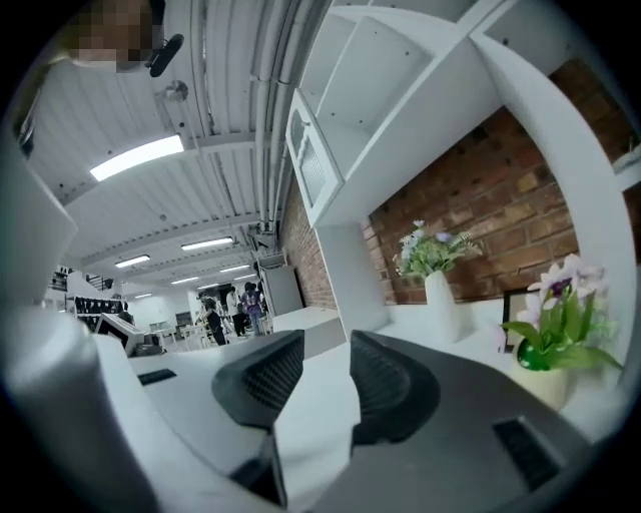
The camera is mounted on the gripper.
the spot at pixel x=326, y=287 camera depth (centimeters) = 154.6
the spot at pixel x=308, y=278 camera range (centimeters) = 204.1
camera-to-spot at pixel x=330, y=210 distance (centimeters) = 53.0
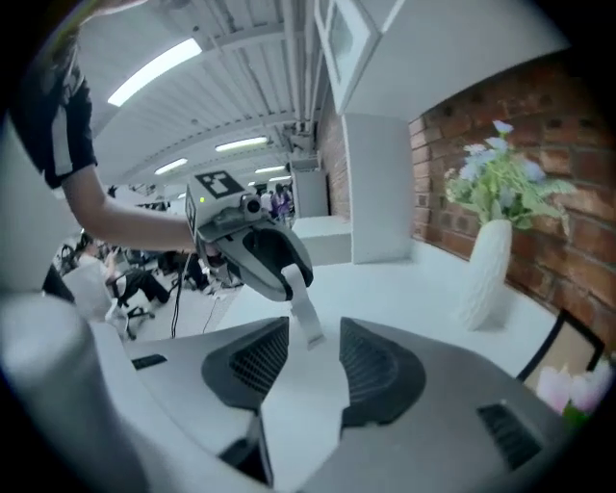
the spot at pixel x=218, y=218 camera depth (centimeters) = 15.2
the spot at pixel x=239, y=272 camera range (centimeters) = 14.2
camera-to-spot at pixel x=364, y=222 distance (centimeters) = 45.6
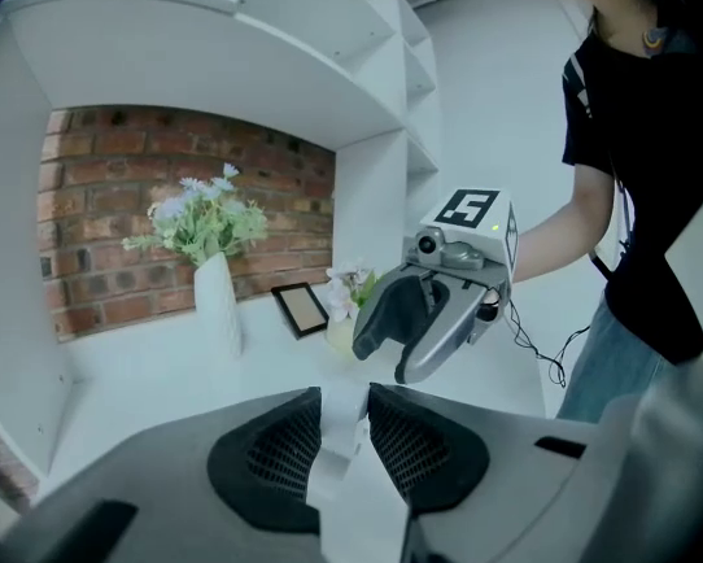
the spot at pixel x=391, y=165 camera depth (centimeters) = 43.5
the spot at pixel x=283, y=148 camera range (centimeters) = 48.1
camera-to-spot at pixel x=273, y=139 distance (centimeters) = 45.1
